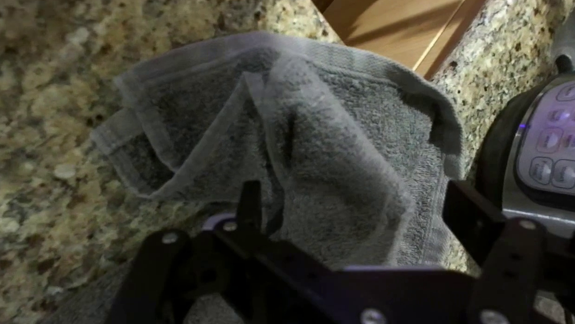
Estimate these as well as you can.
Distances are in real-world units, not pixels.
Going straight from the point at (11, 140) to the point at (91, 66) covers 5.7 cm.
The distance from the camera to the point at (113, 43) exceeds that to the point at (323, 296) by 12.3 cm.
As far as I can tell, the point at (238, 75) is 19.8 cm from the camera.
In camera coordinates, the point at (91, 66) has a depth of 19.5 cm.
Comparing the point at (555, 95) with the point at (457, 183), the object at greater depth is the point at (555, 95).
